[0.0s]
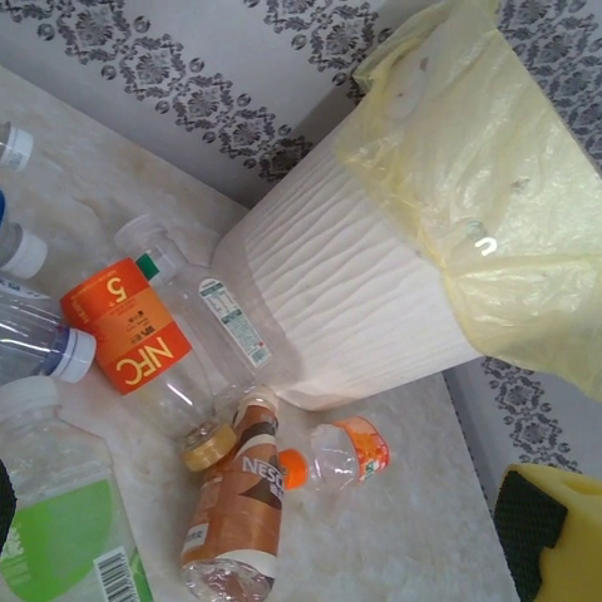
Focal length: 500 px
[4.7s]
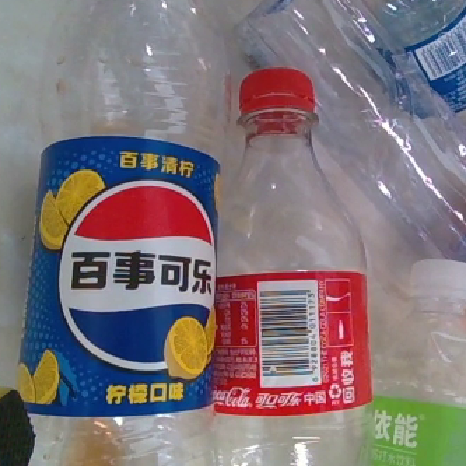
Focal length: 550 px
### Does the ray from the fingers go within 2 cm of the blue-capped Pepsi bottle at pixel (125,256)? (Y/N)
N

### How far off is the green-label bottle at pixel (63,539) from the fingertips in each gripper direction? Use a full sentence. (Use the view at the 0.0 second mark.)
Using the gripper's own axes, the move from the fingertips to the green-label bottle at pixel (63,539) is 8.6 cm to the left, 12.3 cm down and 8.4 cm forward.

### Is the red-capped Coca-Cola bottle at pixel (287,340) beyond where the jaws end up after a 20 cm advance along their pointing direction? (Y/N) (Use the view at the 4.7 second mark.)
N

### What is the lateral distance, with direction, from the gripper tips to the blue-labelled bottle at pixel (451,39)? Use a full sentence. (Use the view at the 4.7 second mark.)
With respect to the gripper tips, the lateral displacement of the blue-labelled bottle at pixel (451,39) is 7.1 cm to the right.

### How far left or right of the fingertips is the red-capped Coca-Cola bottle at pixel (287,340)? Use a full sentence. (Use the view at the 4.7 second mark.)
Laterally, the red-capped Coca-Cola bottle at pixel (287,340) lies away from the gripper tips by 0.4 cm to the left.

